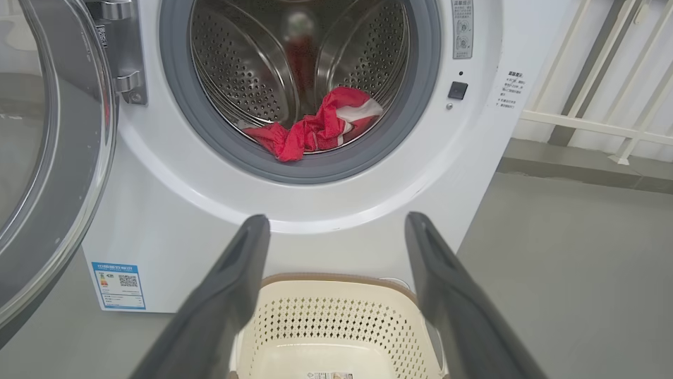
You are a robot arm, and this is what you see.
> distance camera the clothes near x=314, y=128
Roughly 20.8 in from the viewpoint.
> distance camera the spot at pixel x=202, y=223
Roughly 19.1 in from the viewpoint.
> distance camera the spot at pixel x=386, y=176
Roughly 19.5 in from the viewpoint.
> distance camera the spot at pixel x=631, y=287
Roughly 34.4 in from the viewpoint.
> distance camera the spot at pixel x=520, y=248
Roughly 37.4 in from the viewpoint.
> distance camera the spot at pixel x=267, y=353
Roughly 22.3 in from the viewpoint.
